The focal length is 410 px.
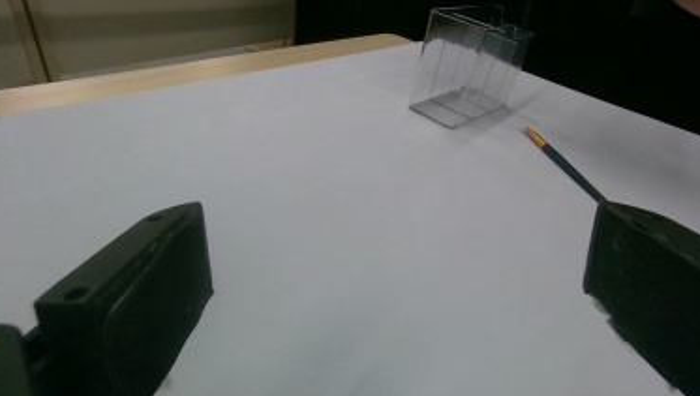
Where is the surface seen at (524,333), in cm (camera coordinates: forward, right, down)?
(22.0, 9.5, 7.4)

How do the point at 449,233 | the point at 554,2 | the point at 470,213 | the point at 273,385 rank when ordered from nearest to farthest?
1. the point at 273,385
2. the point at 449,233
3. the point at 470,213
4. the point at 554,2

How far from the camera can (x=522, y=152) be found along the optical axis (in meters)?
0.392

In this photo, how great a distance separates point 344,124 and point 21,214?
0.249m

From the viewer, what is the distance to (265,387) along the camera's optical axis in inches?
7.01

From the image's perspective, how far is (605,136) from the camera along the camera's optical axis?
454mm

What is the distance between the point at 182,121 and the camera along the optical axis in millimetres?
347

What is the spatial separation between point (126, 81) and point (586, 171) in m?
0.475

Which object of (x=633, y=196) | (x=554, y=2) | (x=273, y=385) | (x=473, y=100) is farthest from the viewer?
(x=554, y=2)

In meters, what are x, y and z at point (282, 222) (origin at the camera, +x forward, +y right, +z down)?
(0.264, -0.043, 0.016)

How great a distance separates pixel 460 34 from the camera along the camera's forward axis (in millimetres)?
371

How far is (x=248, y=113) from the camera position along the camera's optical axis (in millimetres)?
375

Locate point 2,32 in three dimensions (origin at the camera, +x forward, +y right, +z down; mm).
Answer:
(1139, -968, -461)

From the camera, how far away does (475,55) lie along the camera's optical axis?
0.376m

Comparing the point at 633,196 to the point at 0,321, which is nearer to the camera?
the point at 0,321

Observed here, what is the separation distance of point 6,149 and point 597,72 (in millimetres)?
945

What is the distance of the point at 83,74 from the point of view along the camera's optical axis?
134.4cm

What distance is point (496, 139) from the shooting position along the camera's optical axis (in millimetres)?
406

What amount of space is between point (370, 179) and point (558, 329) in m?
0.162

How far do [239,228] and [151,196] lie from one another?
0.065 meters

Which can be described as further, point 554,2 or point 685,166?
point 554,2

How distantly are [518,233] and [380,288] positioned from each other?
0.399 feet

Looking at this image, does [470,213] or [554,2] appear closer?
[470,213]
